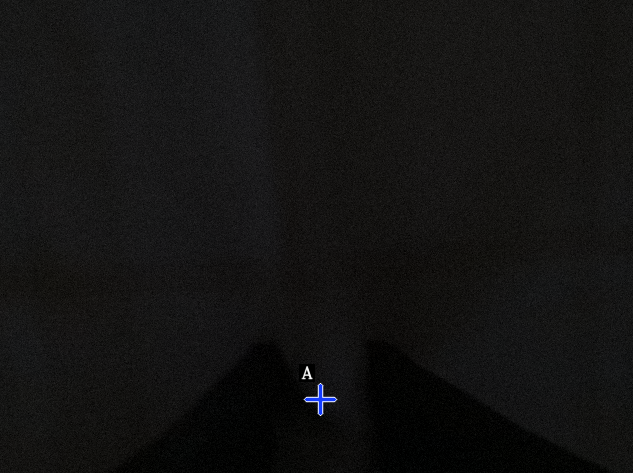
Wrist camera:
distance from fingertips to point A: 1.0 centimeters
